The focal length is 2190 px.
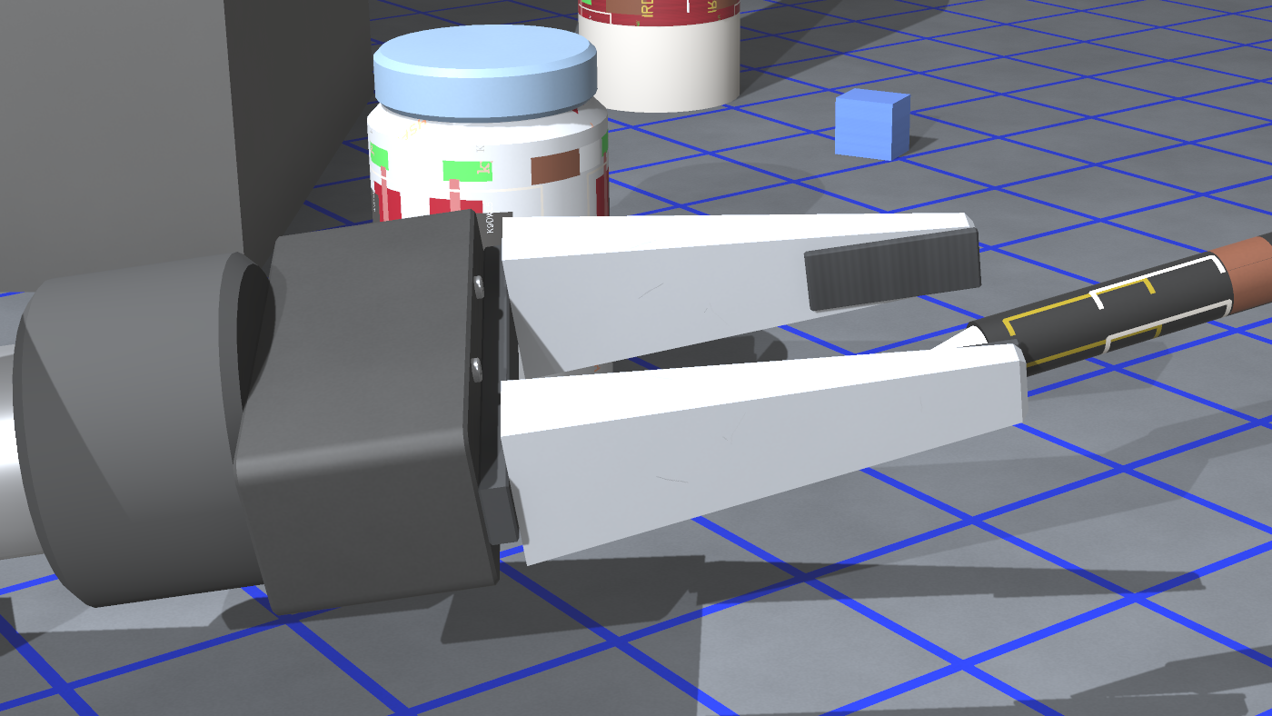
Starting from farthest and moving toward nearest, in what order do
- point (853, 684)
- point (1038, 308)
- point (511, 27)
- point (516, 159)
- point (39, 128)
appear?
point (39, 128) → point (511, 27) → point (516, 159) → point (853, 684) → point (1038, 308)

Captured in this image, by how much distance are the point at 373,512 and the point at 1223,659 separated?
20.8cm

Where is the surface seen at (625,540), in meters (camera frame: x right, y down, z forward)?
(-0.003, 0.048, 0.574)

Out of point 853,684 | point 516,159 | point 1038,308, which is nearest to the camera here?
point 1038,308

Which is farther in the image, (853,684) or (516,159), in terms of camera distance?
(516,159)

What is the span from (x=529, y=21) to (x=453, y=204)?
624 millimetres

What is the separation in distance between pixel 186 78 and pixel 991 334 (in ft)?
1.265

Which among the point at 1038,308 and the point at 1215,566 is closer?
the point at 1038,308

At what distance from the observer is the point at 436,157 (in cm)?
59.9

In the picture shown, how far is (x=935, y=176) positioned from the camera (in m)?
0.900

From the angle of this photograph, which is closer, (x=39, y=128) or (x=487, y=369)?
(x=487, y=369)

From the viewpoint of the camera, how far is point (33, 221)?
76.7 centimetres

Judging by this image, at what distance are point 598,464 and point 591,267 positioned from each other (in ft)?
0.223

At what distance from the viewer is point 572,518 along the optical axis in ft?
1.431

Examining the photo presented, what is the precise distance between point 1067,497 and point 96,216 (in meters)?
0.360

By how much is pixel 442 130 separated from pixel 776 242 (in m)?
0.147

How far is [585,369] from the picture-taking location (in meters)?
0.632

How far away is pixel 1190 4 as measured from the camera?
1225mm

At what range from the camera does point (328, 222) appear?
0.852 m

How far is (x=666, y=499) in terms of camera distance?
0.438m

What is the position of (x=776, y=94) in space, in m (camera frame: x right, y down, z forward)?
(0.066, -0.125, 1.039)

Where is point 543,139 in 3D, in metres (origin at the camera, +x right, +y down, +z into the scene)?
(-0.025, -0.060, 0.600)

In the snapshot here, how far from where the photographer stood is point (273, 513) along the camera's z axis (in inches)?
16.79
